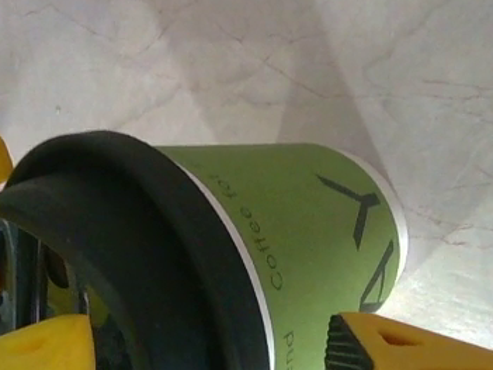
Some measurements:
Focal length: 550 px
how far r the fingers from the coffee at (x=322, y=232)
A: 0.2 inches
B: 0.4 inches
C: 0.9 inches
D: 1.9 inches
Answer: D
